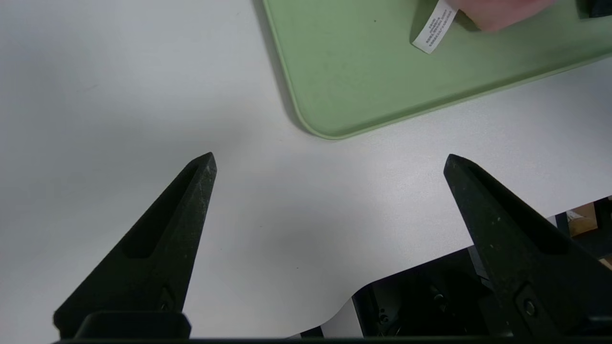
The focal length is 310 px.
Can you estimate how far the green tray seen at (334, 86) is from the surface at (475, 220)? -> 19.0 cm.
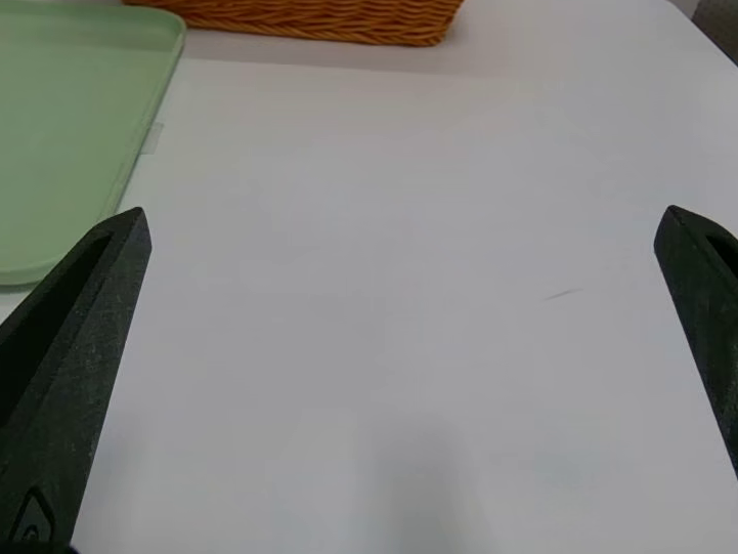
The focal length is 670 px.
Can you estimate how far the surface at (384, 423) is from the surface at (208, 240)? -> 11.7 cm.
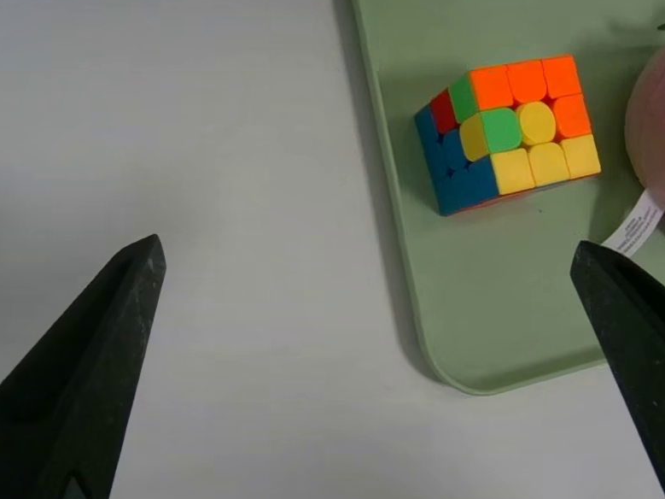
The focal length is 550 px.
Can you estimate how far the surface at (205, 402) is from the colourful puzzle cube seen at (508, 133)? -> 18.0 cm.
